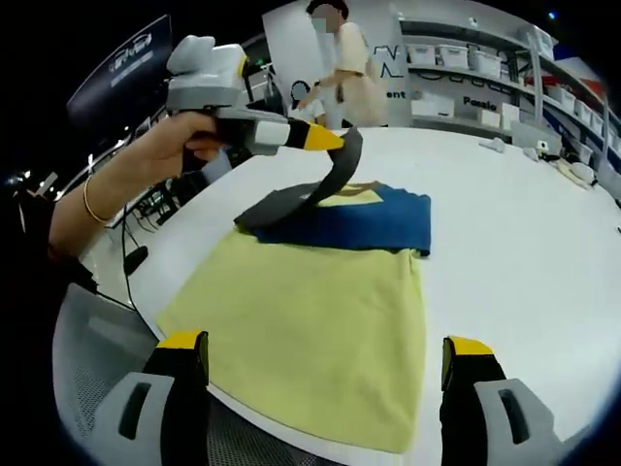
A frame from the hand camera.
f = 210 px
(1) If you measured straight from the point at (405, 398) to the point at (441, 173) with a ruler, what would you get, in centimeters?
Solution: 48.4 cm.
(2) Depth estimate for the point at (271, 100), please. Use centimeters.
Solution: 211.2 cm.
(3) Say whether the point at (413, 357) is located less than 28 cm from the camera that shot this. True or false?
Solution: True.
